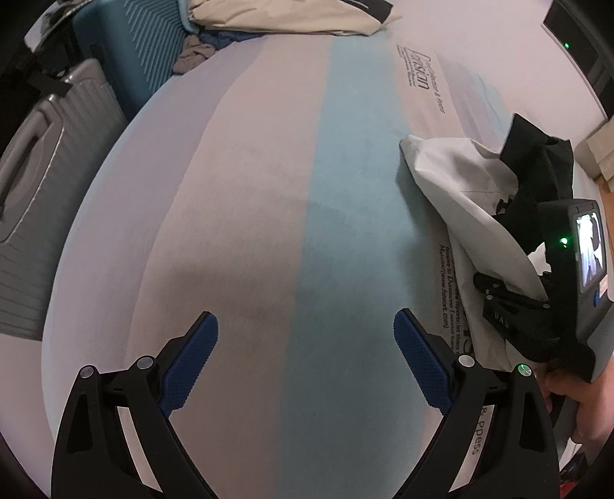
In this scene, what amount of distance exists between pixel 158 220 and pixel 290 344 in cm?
18.3

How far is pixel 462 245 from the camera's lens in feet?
0.70

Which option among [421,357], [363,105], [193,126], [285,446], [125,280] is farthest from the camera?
[363,105]

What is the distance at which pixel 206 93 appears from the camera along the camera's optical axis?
0.960ft

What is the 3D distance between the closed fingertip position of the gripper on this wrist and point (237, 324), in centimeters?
8.6

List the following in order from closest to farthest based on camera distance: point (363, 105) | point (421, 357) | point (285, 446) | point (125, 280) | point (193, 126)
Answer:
point (421, 357)
point (285, 446)
point (125, 280)
point (193, 126)
point (363, 105)

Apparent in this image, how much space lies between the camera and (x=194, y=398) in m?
0.16

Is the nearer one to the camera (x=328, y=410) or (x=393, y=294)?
(x=328, y=410)

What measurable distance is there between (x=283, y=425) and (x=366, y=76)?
0.53 metres

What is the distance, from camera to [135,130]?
0.26 m

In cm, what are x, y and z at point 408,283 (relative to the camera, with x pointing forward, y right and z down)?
(21.8, 10.3, 3.3)

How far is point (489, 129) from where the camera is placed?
0.37 metres

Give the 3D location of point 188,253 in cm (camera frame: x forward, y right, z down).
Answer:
(20.5, -11.2, 0.4)

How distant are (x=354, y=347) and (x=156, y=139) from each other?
352 mm

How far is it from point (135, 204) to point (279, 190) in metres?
0.17

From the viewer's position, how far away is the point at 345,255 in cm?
22.1

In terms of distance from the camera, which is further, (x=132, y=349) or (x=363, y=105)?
(x=363, y=105)

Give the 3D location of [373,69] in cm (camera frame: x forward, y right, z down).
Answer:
(36.0, 14.0, -37.0)

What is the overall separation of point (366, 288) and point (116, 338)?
0.837 ft

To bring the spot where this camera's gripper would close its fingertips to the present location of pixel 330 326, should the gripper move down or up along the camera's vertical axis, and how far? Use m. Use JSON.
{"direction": "down", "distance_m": 0.031}

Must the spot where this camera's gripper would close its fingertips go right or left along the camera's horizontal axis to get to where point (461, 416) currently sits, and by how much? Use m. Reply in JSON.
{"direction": "right", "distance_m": 0.043}

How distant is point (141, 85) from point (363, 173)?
44.2 centimetres

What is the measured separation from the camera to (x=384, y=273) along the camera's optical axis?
0.22 meters

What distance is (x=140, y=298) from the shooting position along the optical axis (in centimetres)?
18.4

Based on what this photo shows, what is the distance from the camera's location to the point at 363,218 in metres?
0.24

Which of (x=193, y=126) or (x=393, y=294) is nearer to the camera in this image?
(x=393, y=294)

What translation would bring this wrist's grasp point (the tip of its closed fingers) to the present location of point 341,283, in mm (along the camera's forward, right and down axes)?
(80, 33, -4)
